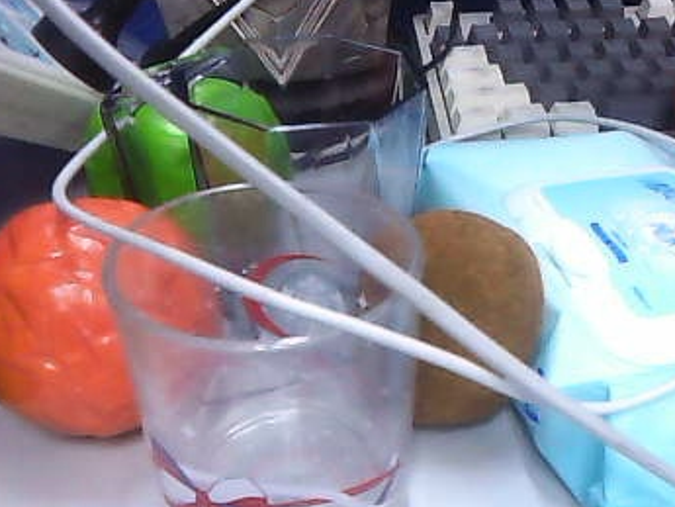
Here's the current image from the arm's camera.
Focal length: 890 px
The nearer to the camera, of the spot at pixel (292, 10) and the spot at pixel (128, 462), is the spot at pixel (128, 462).
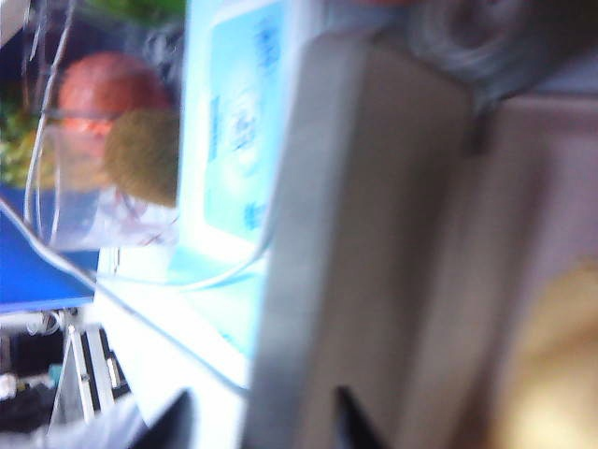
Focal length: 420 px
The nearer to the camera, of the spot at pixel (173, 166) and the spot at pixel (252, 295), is the spot at pixel (252, 295).
